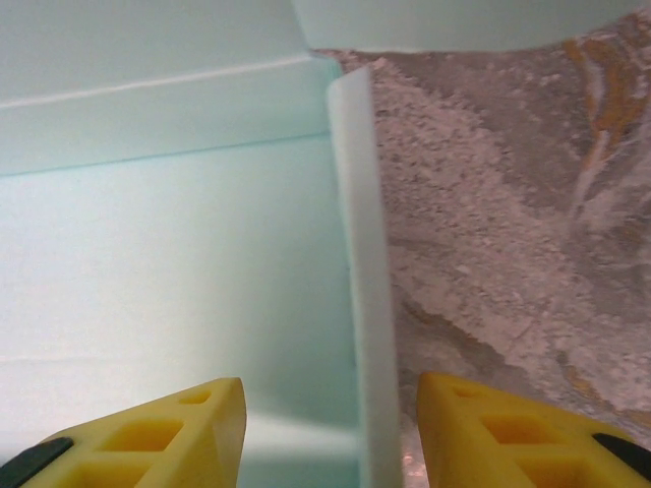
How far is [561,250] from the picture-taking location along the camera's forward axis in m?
0.100

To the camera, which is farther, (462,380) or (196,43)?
(196,43)

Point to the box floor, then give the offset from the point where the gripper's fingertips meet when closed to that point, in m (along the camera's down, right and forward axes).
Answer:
[173,285], offset (-0.024, -0.045, 0.020)

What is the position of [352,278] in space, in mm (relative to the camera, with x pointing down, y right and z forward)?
(9, 7, 106)

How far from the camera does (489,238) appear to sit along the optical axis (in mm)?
103

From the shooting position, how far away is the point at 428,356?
4.18 inches

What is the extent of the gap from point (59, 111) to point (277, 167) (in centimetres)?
6.8

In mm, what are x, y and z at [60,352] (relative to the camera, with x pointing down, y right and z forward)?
(32, -80, 118)

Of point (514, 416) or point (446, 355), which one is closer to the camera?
point (514, 416)

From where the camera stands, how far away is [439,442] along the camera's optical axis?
0.077 meters

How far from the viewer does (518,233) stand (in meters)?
0.102

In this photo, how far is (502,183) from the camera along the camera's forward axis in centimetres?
10.1

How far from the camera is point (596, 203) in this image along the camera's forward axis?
99 millimetres

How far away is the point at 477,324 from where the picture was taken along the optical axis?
0.104 meters

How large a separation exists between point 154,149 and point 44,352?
0.229 ft

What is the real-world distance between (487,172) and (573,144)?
0.022 metres

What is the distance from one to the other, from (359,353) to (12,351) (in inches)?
4.15
